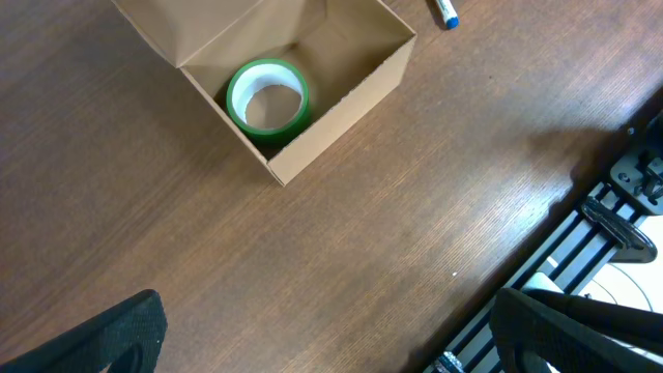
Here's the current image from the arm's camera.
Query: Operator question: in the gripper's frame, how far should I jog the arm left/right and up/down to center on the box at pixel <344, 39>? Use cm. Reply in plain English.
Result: The in-plane displacement from the gripper axis to the box at pixel <344, 39> amounts to 1.5 centimetres right and 5.2 centimetres up.
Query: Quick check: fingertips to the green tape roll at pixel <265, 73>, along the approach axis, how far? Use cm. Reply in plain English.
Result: To be level with the green tape roll at pixel <265, 73>, the gripper must still advance 33.8 centimetres.
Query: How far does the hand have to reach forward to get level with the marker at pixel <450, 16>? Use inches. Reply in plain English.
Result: Depth-wise, along the approach, the marker at pixel <450, 16> lies in front of the fingers by 15.6 inches.
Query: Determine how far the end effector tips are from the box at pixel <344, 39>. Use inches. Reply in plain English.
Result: The box at pixel <344, 39> is located 15.9 inches from the end effector's fingertips.
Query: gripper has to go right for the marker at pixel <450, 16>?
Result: Yes
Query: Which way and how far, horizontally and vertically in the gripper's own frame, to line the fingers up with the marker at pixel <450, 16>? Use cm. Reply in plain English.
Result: Aligning the claw with the marker at pixel <450, 16> in the gripper's frame takes 14.7 centimetres right and 8.0 centimetres up.
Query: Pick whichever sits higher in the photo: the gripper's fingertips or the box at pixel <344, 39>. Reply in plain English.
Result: The box at pixel <344, 39> is higher in the photo.
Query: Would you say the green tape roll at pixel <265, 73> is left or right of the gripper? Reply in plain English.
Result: To grasp the green tape roll at pixel <265, 73>, the jaws have to slide left.
